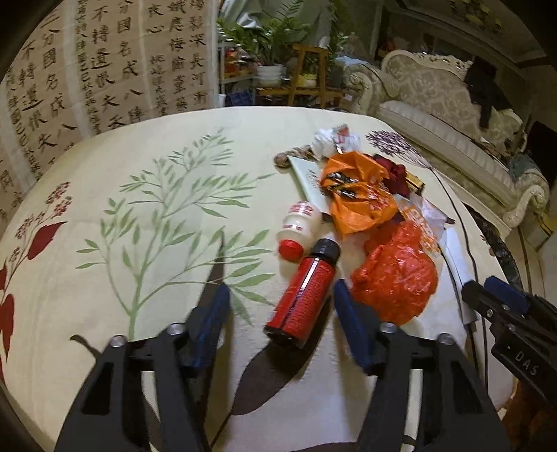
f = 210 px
How far should the jaws open to grab the red bottle located at (303, 296) in m?
0.023
How far from the camera would you say the crumpled red wrapper located at (397, 275) is in m?
0.099
ok so the counter located at (146, 195) and the orange bag located at (355, 198), which one is further away from the camera in this shot
counter
